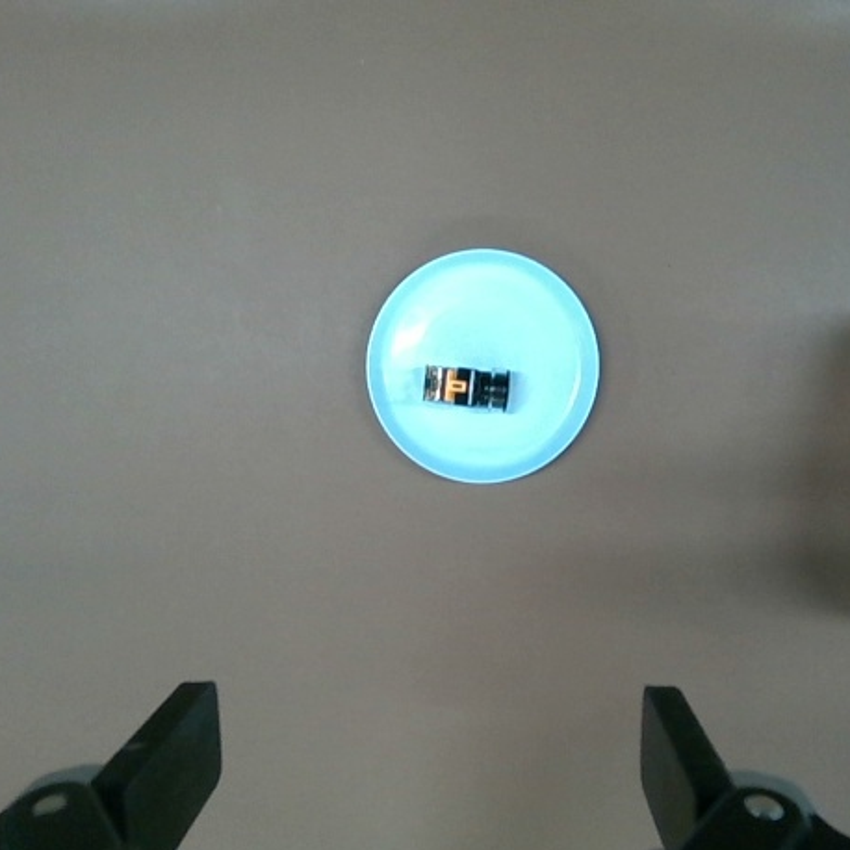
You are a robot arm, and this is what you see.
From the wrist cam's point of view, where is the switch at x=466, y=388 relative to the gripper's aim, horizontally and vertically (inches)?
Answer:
Right: 0.1 inches; up: 3.0 inches
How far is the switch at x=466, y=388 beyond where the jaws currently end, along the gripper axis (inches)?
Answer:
15.9 inches
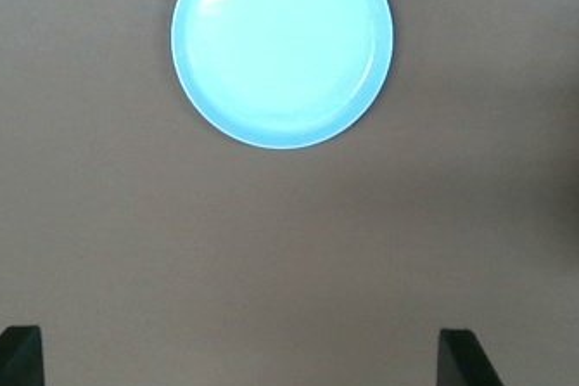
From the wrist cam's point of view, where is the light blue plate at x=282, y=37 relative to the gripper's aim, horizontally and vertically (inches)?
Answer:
Right: 0.4 inches; up: 3.6 inches
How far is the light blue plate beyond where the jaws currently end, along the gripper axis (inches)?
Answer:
16.6 inches
